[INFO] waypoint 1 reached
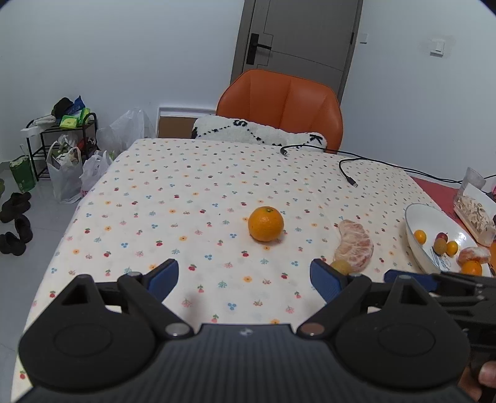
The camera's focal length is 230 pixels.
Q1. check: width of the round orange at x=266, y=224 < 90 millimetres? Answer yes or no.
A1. Yes.

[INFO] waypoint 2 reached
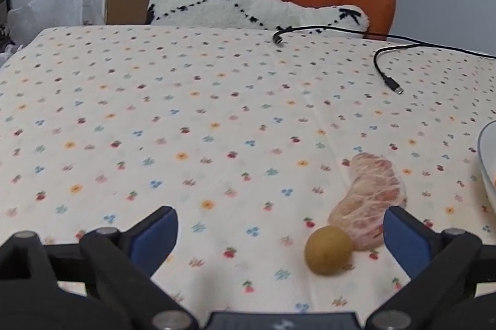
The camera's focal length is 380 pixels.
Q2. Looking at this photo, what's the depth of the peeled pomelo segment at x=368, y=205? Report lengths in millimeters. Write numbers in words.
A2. Two hundred thirty-four millimetres.

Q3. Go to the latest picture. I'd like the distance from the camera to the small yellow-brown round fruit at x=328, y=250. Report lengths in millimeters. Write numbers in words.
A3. One hundred ninety-seven millimetres.

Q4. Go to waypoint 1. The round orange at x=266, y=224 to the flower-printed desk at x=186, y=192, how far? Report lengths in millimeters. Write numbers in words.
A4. One hundred twenty-six millimetres.

